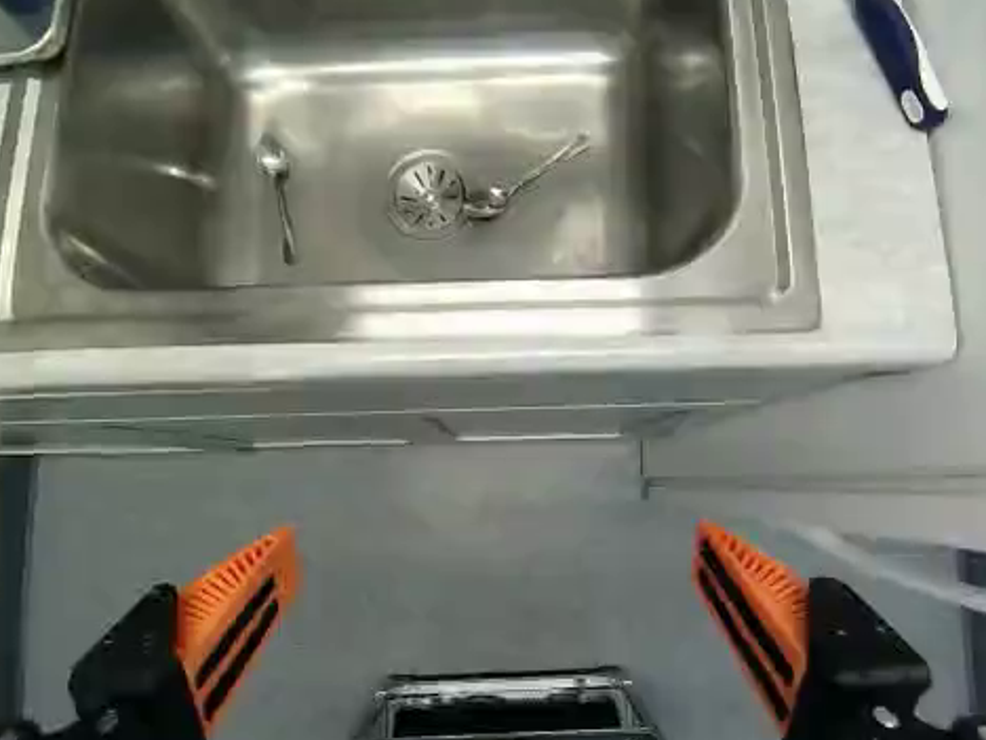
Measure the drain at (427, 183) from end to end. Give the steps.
True span ≈ 11.0 cm
Edges: (427, 150), (427, 239)
Apparent span = 239 - 150 = 89 px
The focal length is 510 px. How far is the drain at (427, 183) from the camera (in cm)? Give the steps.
Depth = focal length · true span / apparent span = 510 · 11.0 / 89 = 63.0 cm
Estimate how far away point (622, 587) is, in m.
1.18
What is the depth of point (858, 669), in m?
0.11
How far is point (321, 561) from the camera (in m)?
1.19
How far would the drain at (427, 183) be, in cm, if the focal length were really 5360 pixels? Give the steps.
Depth = focal length · true span / apparent span = 5360 · 11.0 / 89 = 662.5 cm
